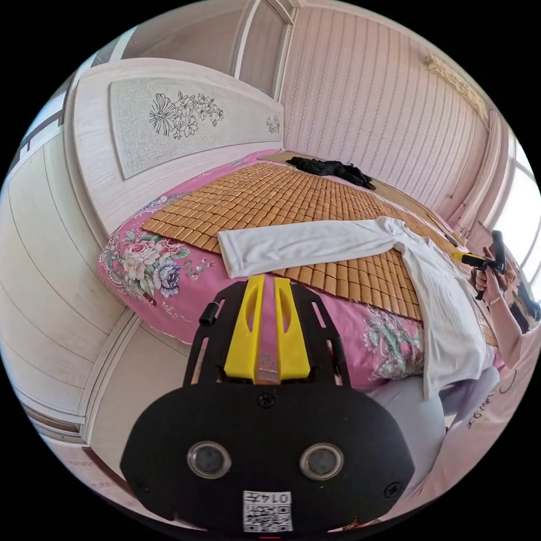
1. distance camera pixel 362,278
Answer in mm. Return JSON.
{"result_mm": 298}
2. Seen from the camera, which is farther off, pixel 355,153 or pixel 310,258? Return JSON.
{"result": "pixel 355,153"}
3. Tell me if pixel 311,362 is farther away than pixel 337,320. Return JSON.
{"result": false}
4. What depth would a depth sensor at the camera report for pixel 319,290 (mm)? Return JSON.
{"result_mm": 274}
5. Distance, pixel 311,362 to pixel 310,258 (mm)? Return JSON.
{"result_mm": 266}
